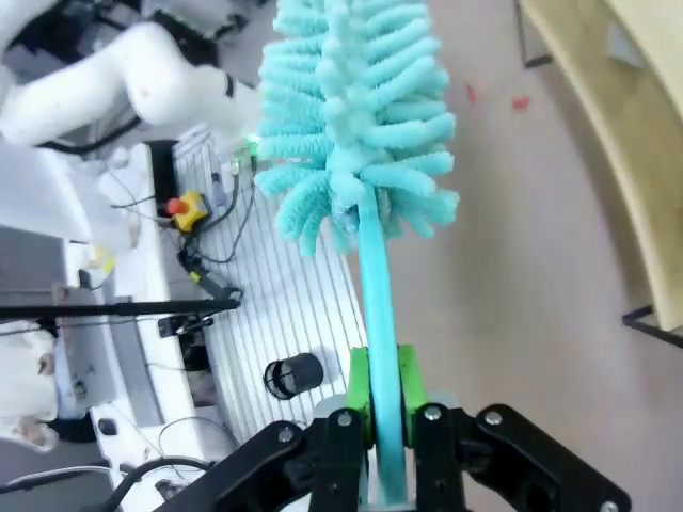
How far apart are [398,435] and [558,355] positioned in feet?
1.363

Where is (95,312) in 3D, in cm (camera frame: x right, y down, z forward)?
(-33.9, 6.6, 48.2)

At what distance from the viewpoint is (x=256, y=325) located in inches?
33.09

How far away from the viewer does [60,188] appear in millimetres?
718

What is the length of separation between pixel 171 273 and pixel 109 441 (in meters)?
0.663

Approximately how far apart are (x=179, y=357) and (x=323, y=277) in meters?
0.408

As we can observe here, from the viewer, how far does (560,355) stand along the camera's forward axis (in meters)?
0.427

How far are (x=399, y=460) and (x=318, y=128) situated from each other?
12.5 centimetres

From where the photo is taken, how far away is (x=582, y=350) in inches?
16.24

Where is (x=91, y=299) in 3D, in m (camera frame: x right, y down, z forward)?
(-0.713, 0.099, 0.991)

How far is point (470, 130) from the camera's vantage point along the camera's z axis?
0.502 m

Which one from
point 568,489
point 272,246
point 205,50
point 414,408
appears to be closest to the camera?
point 568,489

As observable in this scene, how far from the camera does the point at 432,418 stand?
0.103 meters

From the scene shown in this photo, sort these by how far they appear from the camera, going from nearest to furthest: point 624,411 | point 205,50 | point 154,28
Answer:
point 624,411 < point 154,28 < point 205,50

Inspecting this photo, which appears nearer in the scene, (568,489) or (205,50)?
(568,489)

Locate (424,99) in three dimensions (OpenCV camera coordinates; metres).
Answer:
(0.037, -0.068, 0.146)

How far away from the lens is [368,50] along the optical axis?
0.469ft

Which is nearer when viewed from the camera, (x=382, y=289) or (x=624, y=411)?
(x=382, y=289)

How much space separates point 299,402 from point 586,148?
2.232ft

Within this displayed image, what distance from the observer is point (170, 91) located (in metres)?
0.522

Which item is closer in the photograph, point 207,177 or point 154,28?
point 154,28

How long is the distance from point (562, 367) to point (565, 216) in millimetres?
194

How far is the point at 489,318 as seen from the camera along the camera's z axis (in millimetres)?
481
